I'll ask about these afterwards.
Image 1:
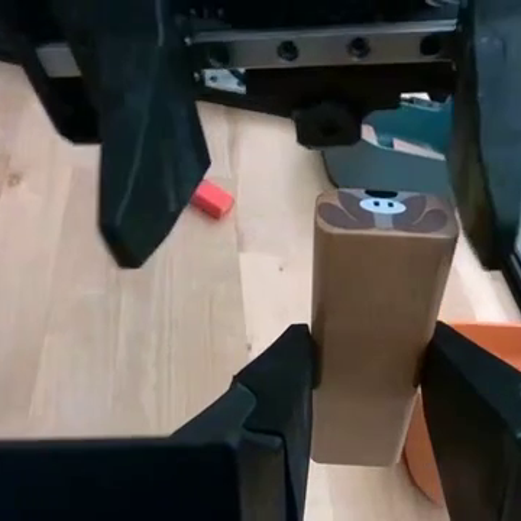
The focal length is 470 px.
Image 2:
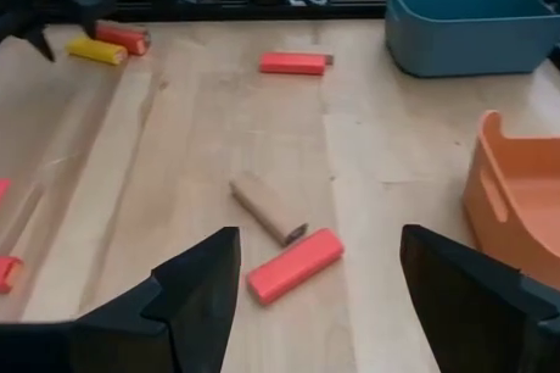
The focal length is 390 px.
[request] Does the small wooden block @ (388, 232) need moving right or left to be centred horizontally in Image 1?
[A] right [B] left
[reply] B
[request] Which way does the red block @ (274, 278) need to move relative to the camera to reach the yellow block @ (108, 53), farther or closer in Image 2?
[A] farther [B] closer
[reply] A
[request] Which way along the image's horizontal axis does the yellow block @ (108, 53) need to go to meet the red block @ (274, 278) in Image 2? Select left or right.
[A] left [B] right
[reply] B
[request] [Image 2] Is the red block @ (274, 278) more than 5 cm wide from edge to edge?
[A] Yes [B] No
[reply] B
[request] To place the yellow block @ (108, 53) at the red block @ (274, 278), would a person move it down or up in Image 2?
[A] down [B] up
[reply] A
